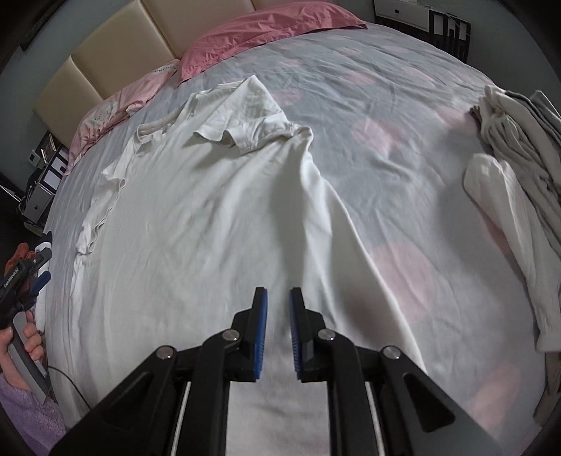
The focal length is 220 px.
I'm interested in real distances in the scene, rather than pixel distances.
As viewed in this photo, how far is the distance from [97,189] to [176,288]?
390mm

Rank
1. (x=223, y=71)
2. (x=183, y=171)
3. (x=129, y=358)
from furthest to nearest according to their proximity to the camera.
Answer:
(x=223, y=71), (x=183, y=171), (x=129, y=358)

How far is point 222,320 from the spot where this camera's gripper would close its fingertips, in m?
0.083

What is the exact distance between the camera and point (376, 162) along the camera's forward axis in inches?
8.14

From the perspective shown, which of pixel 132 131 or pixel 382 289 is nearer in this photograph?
pixel 382 289

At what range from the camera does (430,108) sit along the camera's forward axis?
0.223m

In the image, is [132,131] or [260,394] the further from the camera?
[132,131]

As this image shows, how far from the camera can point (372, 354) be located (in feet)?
0.227

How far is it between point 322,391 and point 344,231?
0.441 ft

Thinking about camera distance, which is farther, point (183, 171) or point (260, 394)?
point (183, 171)

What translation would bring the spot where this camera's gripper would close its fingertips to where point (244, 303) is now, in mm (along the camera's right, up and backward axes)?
(-30, -22, -52)

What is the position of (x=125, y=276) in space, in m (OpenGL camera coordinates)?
(-0.214, -0.056, -0.242)

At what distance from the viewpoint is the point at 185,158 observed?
306 mm

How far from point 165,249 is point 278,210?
147 mm

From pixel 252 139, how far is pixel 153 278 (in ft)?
0.699

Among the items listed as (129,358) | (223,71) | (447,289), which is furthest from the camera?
(223,71)

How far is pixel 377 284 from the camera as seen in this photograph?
15.5 centimetres

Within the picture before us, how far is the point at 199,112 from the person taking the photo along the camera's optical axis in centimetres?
36.1

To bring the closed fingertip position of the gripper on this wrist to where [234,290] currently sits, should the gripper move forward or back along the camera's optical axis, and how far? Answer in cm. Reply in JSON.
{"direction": "forward", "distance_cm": 6.1}

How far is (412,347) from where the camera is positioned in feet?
0.419

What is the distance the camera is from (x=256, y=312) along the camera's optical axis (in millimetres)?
95

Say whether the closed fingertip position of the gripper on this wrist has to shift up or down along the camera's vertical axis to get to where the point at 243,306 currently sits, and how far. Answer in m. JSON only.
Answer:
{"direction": "down", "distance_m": 0.025}

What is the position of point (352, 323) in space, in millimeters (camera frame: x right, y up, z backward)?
(57, -67, -150)

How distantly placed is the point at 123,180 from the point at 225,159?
0.254 m

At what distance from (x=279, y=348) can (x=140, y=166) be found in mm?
411

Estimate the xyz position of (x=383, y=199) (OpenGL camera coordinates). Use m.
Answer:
(0.100, 0.036, -0.186)

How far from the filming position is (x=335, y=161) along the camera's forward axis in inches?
8.72
